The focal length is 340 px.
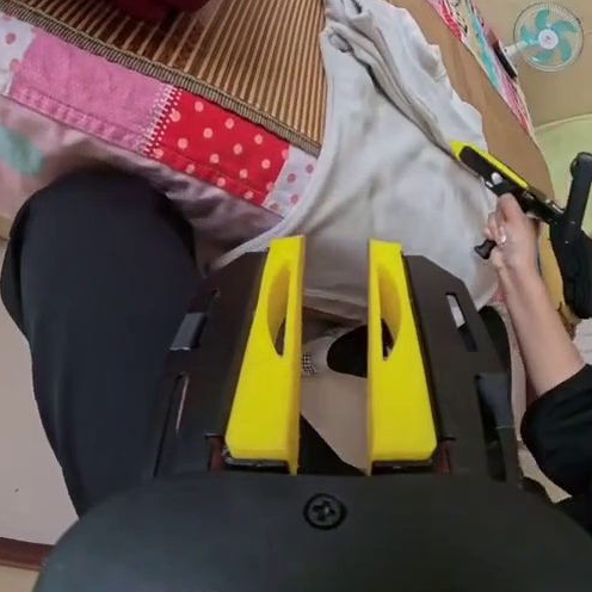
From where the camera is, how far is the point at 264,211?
1.301 ft

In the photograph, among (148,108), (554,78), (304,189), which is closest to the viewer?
(148,108)

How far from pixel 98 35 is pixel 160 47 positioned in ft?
0.231

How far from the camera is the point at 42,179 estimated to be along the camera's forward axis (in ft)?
1.055

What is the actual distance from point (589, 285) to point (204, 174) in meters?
1.241

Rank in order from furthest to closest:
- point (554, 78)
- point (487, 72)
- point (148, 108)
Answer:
point (554, 78) → point (487, 72) → point (148, 108)

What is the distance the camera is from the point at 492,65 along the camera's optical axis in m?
1.361

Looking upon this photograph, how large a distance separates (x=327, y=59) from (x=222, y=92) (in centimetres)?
22.0

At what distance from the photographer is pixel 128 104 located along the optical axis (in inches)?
10.97

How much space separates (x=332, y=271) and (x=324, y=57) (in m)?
0.331

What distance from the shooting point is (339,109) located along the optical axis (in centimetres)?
40.9

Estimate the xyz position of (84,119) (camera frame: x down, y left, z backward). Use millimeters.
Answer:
(-161, 214, -267)

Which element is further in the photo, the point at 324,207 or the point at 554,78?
the point at 554,78

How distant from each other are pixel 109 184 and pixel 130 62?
0.416ft

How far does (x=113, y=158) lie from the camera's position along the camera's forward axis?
308mm

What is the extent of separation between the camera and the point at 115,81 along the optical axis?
26.5 cm

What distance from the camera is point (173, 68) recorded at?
29.4 cm

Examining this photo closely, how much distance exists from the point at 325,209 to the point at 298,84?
0.179 m

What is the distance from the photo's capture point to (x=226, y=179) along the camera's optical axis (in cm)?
35.7

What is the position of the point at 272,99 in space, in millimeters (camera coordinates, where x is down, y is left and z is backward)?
(-233, 34, -362)

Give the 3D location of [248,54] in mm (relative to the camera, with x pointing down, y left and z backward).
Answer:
(-294, 68, -349)

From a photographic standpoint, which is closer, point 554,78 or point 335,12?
point 335,12

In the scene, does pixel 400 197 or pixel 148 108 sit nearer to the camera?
pixel 148 108
